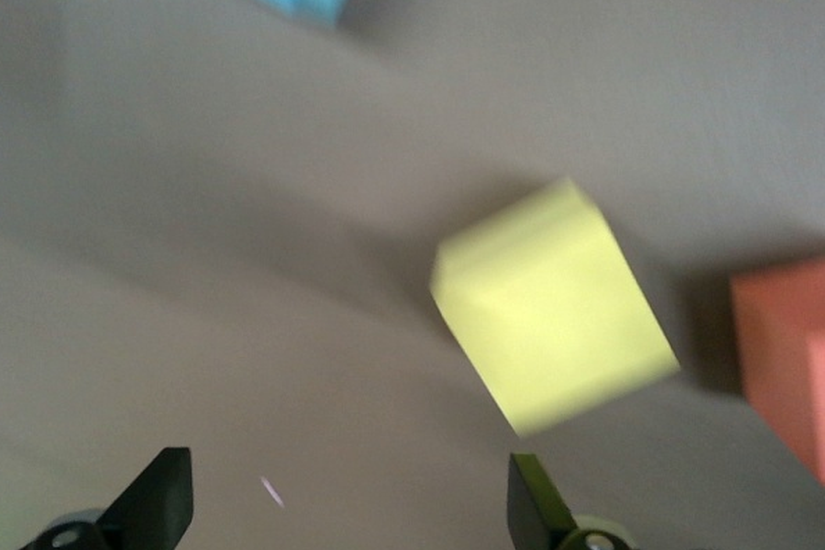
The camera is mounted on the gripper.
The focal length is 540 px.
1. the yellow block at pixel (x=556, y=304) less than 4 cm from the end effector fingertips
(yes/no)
no
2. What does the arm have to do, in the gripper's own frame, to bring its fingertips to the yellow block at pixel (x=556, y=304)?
right 6.9 cm, up 5.0 cm, forward 2.4 cm
